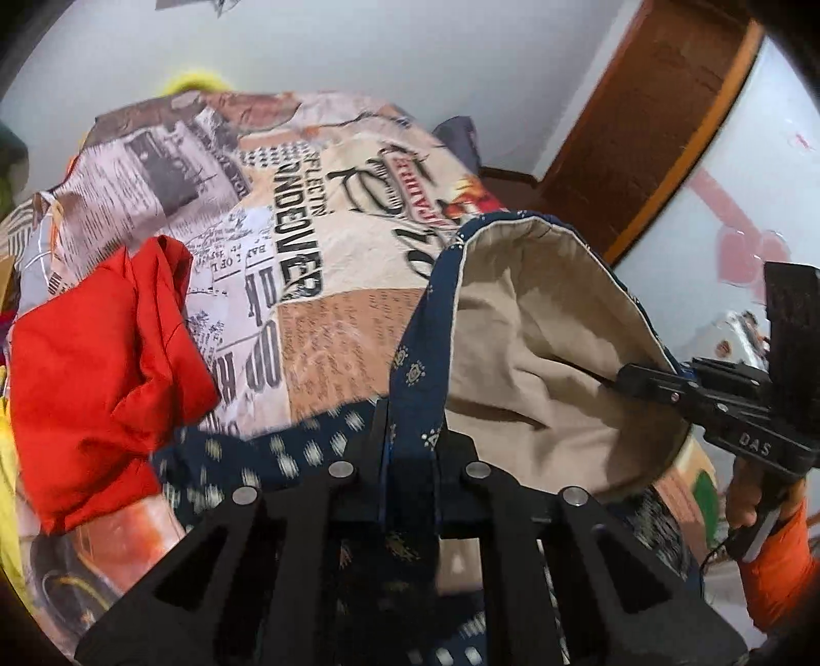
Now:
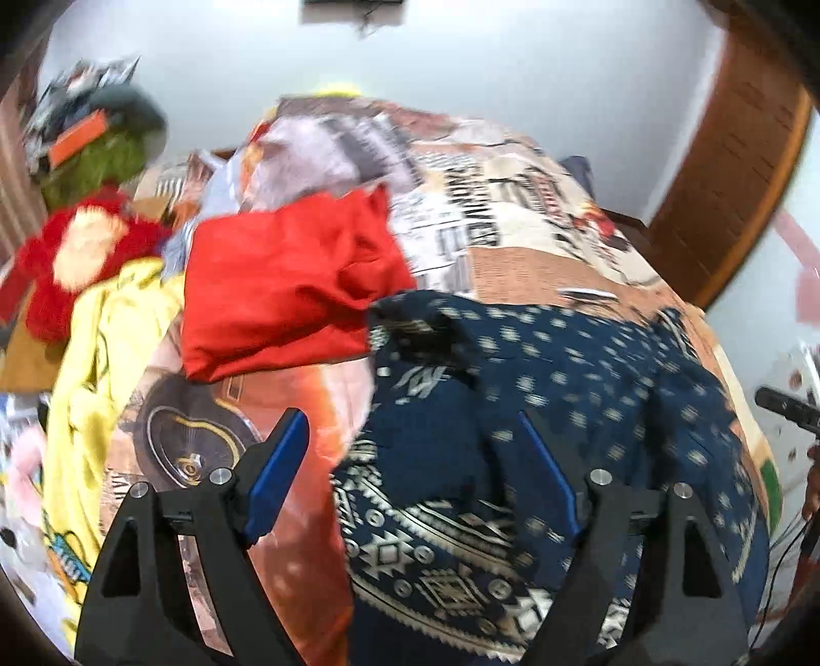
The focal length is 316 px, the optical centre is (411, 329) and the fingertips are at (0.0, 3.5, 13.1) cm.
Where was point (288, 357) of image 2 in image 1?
[113, 502]
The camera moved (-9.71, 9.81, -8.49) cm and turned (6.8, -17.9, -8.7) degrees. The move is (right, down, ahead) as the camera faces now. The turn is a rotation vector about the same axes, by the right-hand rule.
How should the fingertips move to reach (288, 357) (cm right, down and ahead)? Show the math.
Same point in image 1: (113, 502)
Lens distortion: too large to triangulate
Estimated depth ≈ 27.4 cm
Right of the camera ≈ -11.3 cm
Down from the camera ≈ 2.6 cm
From the fingertips = (right, down, depth) − fingertips = (-11.3, 2.6, 27.4) − (0.0, 3.5, 13.1) = (-11.3, -0.9, 14.3) cm
Is that point where the fingertips would close? no
